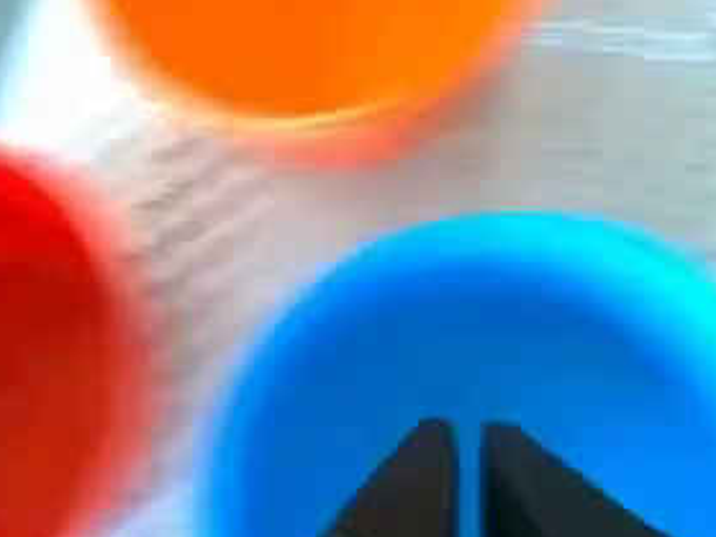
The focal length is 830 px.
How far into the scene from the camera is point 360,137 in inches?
7.83

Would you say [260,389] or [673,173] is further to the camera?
[673,173]

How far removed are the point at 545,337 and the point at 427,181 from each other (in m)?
0.069

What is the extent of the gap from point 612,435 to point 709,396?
0.023 metres

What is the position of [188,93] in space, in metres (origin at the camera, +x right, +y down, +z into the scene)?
(-0.037, -0.038, 0.189)

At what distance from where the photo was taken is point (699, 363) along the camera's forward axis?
0.158 metres

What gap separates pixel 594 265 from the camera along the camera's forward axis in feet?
0.519

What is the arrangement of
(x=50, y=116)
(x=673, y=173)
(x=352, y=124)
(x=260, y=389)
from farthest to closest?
(x=50, y=116)
(x=673, y=173)
(x=352, y=124)
(x=260, y=389)

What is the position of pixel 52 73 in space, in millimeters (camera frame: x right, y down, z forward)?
(-89, -57, 253)

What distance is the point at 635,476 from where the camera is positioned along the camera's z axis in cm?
17.1

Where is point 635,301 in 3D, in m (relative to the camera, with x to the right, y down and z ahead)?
(0.054, 0.007, 0.160)

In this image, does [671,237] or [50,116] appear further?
[50,116]

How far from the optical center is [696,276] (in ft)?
0.511

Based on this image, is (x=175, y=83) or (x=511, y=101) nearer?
(x=175, y=83)

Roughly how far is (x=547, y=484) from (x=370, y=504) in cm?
1.9

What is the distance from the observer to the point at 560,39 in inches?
9.09

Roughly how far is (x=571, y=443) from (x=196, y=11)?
0.435 ft

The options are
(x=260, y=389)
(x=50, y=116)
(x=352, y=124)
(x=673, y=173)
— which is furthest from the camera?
(x=50, y=116)

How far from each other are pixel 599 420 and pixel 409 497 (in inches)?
4.18

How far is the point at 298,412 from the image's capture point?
167 millimetres

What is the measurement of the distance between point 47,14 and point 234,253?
0.319ft

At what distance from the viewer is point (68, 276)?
224mm

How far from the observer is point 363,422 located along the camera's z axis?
0.573 feet
